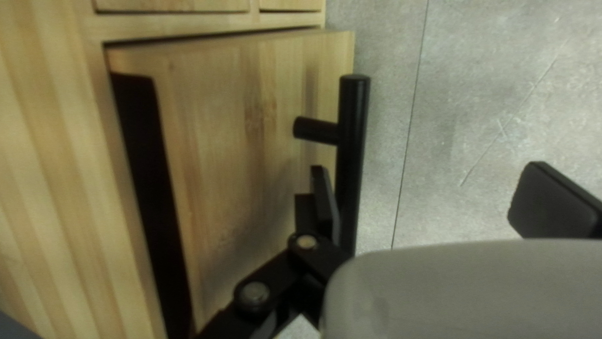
**Question:** Guess how far the large drawer at (244, 119) is from the lens. (Unit: centimetres) Roughly is fine.
**Answer:** About 12cm

**Question:** How far is pixel (459, 144) from the black bar handle at (355, 138)? (Unit: centimetres) Roughly is fine.
**Answer:** About 10cm

**Question:** What is the distance between the camera and pixel (195, 146)? (Unit: centimetres) Roughly is fine.
**Answer:** About 10cm

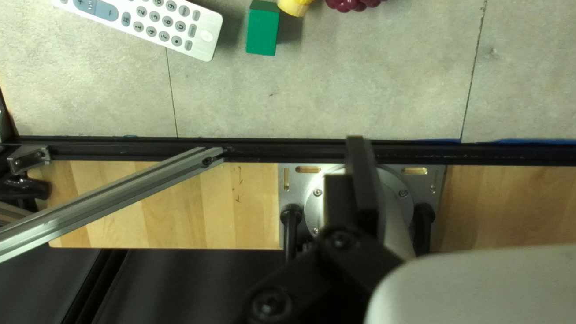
**Question:** Guess how far the slanting rail at (58, 225) is from the lens. (Unit: centimetres) Roughly is fine.
**Answer:** About 39cm

**Question:** How far is the slanting rail at (58, 225) from pixel (187, 289)? (Unit: centimetres) Roughly is fine.
**Answer:** About 76cm

**Question:** What is the distance between the camera and pixel (51, 291)? (Unit: centimetres) Roughly is fine.
**Answer:** About 109cm

